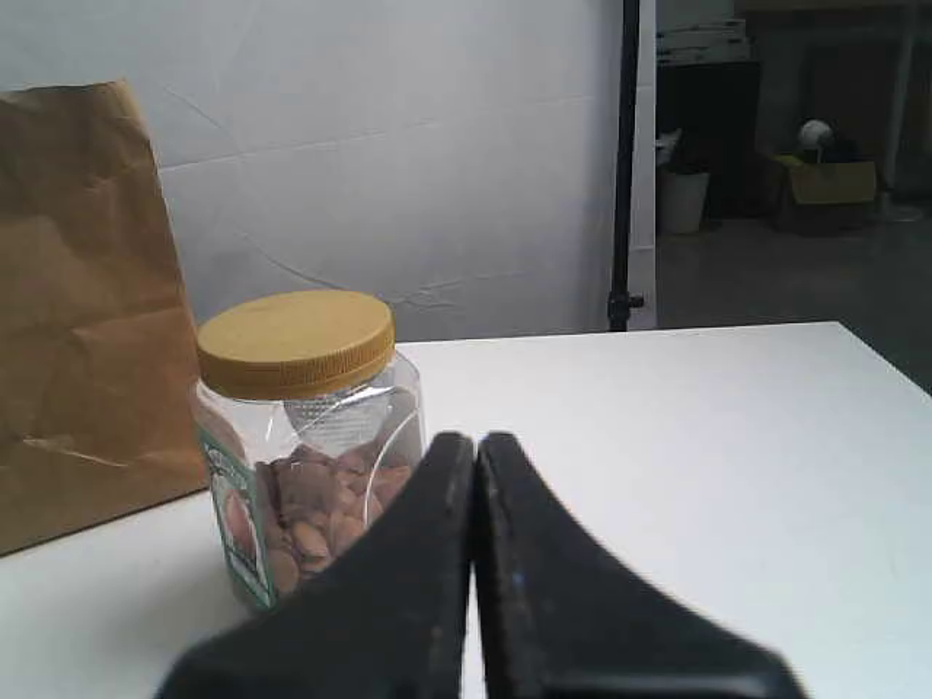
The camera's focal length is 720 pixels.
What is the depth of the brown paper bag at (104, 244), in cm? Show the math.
Actual size ≈ 27.0 cm
Edge pixels: (104, 83), (104, 522)
Size in pixels = 522 − 83 = 439 px
Distance from the camera = focal length × actual size / size in pixels = 720 × 27.0 / 439 = 44.3 cm
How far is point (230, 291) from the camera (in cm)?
93.2
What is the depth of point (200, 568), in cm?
41.9
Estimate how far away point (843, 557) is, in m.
0.403
